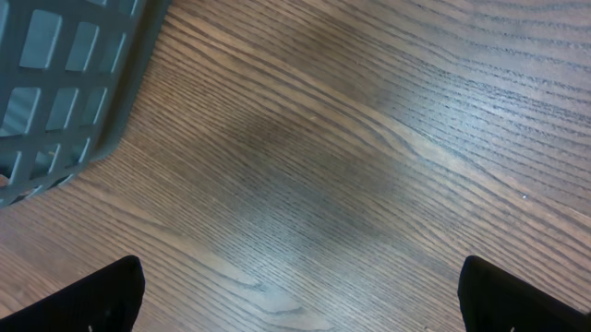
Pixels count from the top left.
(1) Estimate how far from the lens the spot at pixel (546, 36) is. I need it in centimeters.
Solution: 17.7
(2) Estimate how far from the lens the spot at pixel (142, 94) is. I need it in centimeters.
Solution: 23.9
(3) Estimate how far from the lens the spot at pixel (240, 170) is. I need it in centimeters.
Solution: 23.3
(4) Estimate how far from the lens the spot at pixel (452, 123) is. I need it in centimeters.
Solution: 19.6
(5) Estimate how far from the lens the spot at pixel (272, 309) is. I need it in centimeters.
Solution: 24.9
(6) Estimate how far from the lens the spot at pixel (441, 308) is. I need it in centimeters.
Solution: 21.9
